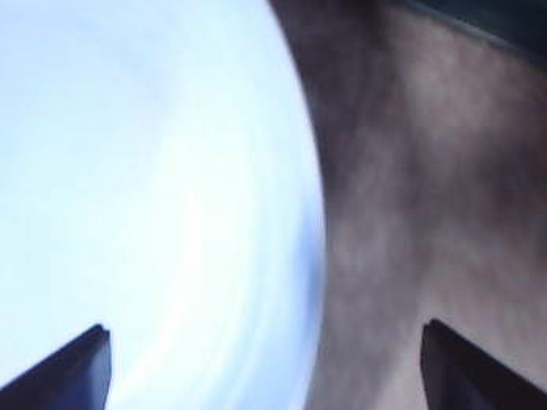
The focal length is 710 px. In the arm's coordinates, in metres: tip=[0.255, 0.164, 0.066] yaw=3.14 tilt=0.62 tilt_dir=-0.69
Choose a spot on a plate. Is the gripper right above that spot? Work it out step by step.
Plate: at (33, 130)
Spot straight below the gripper: (348, 311)
Gap right in the picture ~ -0.089 m
Gap up in the picture ~ 0.041 m
Picture right, in the arm's axes = (cos(yaw), sin(yaw)) = (cos(3.14), sin(3.14)) = (-1.000, 0.002)
Picture up, in the arm's axes = (-sin(yaw), cos(yaw)) = (-0.002, -1.000)
Move = gap right * picture right + gap up * picture up = -0.089 * (-1.000, 0.002) + 0.041 * (-0.002, -1.000) = (0.089, -0.041) m
Goal = tip + move = (0.255, 0.164) + (0.089, -0.041) = (0.344, 0.123) m
Length of the move = sqrt(0.089**2 + (-0.041)**2) = 0.098 m
Lined up (within 0.02 m)? 0.098 >= 0.02, so no
